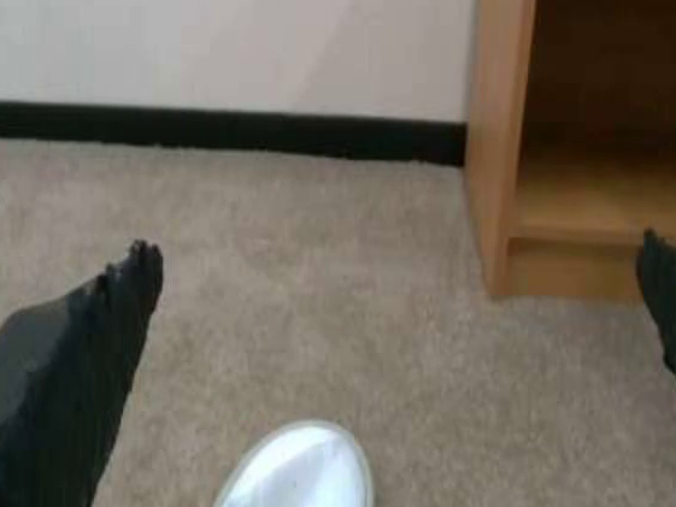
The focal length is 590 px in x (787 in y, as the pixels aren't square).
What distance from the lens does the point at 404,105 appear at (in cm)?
91.6

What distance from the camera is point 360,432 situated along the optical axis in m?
0.500

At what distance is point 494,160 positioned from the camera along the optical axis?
65.1 centimetres

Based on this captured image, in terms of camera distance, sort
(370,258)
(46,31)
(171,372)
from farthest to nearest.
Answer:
(46,31) > (370,258) > (171,372)

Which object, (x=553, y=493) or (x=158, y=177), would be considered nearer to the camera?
(x=553, y=493)

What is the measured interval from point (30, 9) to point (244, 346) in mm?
615

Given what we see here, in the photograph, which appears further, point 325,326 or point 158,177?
point 158,177

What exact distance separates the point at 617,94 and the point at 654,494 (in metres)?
0.544

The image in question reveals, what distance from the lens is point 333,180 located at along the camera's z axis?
2.882 feet

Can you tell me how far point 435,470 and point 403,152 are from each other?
1.739 feet

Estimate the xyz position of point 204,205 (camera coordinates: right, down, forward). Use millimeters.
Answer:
(-183, -49, 813)

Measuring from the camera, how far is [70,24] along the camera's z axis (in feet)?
3.018

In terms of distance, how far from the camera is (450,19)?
0.864m

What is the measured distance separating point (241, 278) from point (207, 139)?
0.333 metres

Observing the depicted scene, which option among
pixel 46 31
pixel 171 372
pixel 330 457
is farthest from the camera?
pixel 46 31

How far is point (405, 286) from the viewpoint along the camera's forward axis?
67.1 centimetres

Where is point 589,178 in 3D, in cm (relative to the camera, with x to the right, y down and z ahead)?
(31.1, -6.9, 71.4)

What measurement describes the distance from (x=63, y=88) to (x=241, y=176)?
1.069 feet

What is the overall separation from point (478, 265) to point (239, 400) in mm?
327

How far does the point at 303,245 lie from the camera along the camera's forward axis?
738mm

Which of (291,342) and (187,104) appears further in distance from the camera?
(187,104)

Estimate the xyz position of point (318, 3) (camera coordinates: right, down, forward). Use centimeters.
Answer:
(-2.8, -27.8, 87.4)

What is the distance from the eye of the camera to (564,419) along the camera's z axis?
0.510 metres
